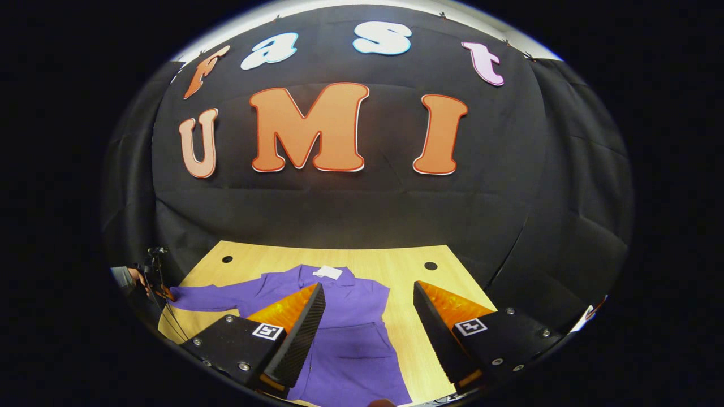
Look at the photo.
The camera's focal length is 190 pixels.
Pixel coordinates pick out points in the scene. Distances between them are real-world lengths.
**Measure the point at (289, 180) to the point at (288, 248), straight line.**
approx. 36.4 centimetres

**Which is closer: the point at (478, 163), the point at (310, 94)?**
the point at (310, 94)

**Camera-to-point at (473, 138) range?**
approx. 48.0 centimetres

